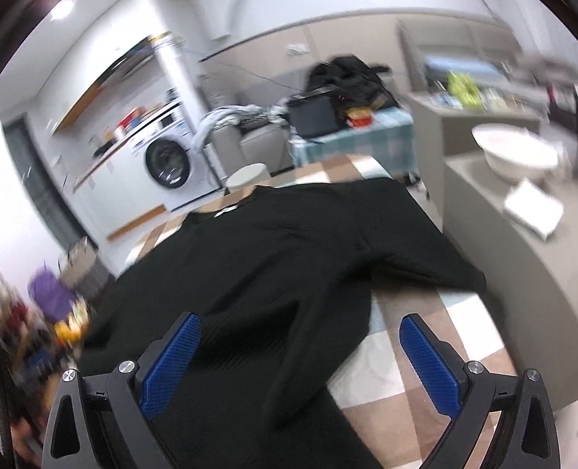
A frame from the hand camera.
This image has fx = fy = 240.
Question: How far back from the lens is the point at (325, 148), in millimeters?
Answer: 1026 mm

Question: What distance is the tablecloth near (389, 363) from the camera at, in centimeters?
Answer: 17.0 cm

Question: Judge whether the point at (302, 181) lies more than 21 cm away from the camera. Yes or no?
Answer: Yes

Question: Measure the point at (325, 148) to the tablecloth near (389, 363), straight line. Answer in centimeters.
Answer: 99.2 cm

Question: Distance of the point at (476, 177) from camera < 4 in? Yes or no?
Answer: No

